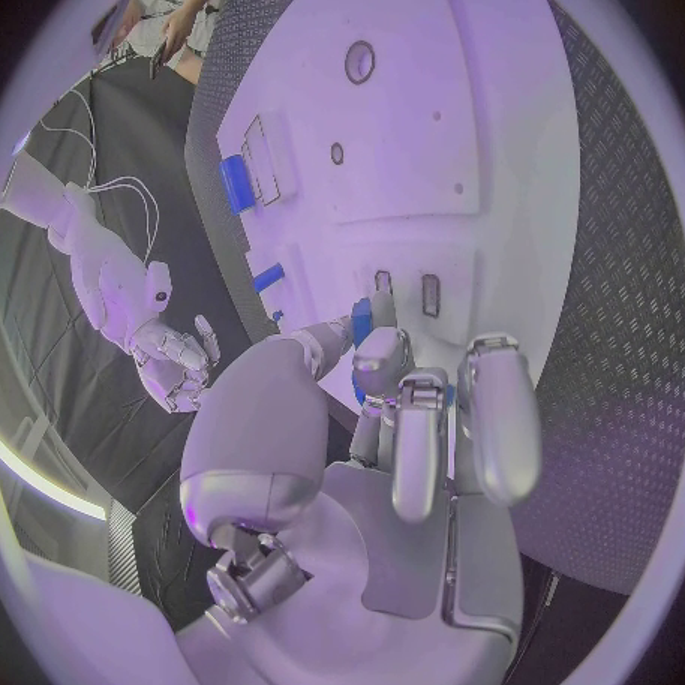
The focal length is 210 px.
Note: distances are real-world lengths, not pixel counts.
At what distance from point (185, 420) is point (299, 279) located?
3.856ft

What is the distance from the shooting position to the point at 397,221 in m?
0.118

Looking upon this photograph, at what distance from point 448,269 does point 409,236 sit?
29 millimetres

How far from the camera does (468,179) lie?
0.073 metres

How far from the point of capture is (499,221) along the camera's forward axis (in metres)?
0.075

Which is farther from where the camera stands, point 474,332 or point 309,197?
point 309,197

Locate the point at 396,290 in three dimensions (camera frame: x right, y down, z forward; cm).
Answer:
(3.8, -3.0, 13.9)

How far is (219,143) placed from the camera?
0.222 metres

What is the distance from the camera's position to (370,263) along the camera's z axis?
0.146 meters

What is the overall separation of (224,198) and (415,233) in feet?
1.220

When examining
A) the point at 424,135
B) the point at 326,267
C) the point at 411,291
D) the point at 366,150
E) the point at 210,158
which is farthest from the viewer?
the point at 210,158

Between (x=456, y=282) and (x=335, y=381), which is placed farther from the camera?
(x=335, y=381)

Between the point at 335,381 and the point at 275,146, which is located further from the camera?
the point at 335,381

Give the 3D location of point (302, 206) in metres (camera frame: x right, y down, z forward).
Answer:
(-0.038, -0.103, 0.172)

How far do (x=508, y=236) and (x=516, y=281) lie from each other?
2.0cm

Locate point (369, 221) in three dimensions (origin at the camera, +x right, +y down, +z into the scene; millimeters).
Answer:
(19, -68, 132)

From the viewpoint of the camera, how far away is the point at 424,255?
112mm

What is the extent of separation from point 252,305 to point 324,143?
0.405 m

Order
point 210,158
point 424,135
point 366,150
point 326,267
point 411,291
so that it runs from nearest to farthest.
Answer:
point 424,135
point 366,150
point 411,291
point 326,267
point 210,158

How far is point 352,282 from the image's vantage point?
17.0 centimetres

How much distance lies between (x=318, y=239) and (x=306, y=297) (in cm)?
7.1

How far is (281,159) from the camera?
148 mm

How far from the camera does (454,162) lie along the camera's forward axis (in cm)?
7.3
